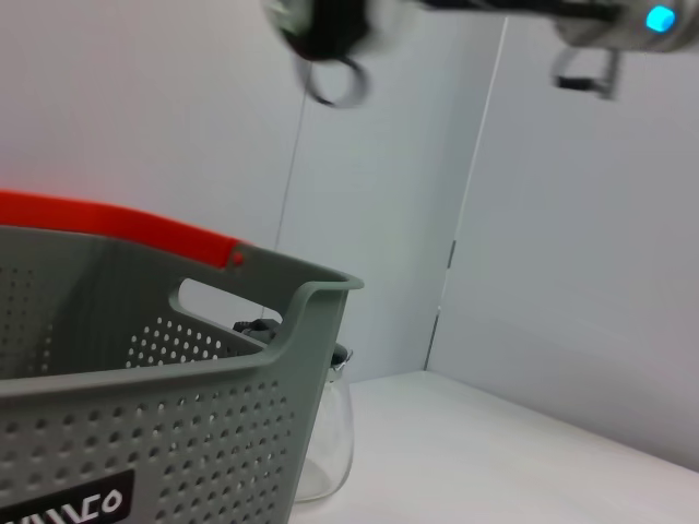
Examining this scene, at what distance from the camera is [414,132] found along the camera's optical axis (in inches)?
33.12

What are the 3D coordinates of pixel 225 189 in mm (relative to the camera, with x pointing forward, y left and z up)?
(618, 109, 71)

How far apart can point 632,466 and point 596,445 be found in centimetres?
5.6

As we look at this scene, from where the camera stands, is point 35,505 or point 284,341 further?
point 284,341

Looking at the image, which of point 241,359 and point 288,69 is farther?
point 288,69

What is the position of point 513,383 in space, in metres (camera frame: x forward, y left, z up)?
(0.956, -0.245, -0.169)

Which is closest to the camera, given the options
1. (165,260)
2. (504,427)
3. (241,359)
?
(241,359)

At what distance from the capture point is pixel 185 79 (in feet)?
1.823

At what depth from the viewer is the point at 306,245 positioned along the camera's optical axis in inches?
28.71

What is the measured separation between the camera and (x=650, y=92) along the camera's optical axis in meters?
0.860

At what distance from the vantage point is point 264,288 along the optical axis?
1.457 feet

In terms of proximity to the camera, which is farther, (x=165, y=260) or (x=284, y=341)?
(x=165, y=260)

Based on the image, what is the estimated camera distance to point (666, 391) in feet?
2.799

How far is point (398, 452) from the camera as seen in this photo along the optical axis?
2.201 feet

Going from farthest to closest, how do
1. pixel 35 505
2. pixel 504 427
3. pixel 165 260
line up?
pixel 504 427 > pixel 165 260 > pixel 35 505

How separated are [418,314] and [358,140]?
317 mm

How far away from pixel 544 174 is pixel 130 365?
647mm

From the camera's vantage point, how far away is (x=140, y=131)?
1.754 feet

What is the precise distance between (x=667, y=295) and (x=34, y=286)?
2.408ft

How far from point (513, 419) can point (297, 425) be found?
0.580 metres

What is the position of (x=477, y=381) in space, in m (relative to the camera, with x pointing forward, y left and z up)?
(0.985, -0.199, -0.171)

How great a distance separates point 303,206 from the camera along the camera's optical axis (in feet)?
2.330

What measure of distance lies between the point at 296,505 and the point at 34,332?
0.769ft
